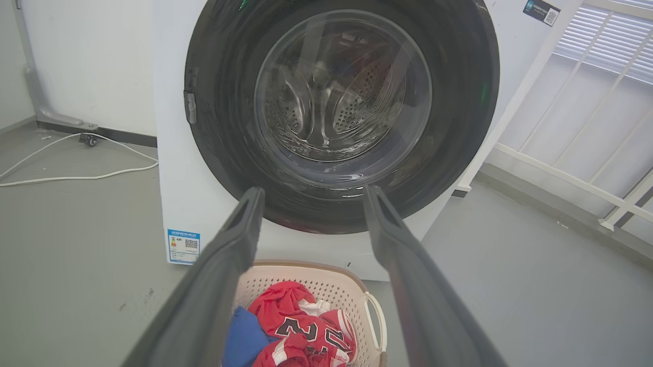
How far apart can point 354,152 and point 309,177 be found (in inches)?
4.22

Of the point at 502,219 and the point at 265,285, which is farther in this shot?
the point at 502,219

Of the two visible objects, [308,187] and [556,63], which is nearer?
[308,187]

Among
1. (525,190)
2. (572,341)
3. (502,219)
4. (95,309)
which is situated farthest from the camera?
(525,190)

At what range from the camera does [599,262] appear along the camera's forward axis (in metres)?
1.126

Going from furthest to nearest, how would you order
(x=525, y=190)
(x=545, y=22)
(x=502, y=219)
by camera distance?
(x=525, y=190)
(x=502, y=219)
(x=545, y=22)

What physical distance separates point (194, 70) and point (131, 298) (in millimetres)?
523

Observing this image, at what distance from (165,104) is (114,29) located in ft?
2.312

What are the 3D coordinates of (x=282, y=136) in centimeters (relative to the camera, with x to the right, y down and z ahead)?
(-8.0, -7.6, 48.6)

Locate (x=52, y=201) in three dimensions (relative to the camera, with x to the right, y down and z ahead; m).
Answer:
(-0.795, 0.073, 0.699)

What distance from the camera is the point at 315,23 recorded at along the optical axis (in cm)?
36.2

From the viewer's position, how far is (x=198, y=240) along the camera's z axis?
0.562 metres

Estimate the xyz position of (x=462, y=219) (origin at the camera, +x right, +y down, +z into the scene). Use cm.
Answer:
(65.3, 20.4, 117.4)

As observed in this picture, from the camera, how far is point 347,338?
0.507 m

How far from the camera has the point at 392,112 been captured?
1.549ft

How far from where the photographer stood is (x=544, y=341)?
704mm

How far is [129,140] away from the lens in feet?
3.352

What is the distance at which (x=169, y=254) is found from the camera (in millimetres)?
583

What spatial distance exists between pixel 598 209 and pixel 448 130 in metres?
1.790

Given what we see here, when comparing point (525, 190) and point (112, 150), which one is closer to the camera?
point (112, 150)

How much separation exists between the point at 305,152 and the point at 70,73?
99.3 centimetres

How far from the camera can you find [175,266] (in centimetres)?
62.8

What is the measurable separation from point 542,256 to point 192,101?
56.38 inches
